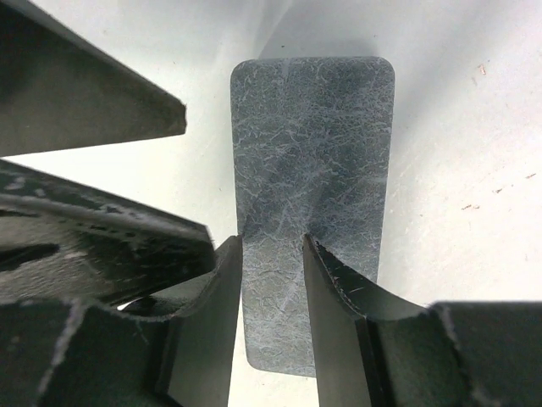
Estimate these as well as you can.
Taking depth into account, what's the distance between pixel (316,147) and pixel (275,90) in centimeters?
3.0 centimeters.

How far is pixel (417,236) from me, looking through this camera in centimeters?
19.0 centimeters.

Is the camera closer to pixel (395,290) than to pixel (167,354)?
No.

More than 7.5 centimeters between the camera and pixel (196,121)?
Yes.

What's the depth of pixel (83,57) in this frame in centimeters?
11.7 centimeters.

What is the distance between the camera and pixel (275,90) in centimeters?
14.3 centimeters.

